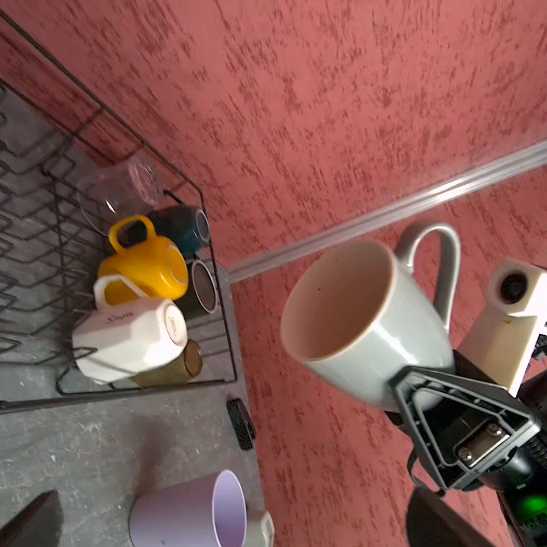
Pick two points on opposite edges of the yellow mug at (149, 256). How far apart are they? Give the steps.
Physical size ≈ 11.7 cm
Edges: (110, 241), (188, 272)
Apparent size = √((188 - 110)² + (272 - 241)²) = 84 px
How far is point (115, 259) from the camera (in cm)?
45.3
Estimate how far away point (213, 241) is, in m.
0.91
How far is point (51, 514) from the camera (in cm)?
8.9
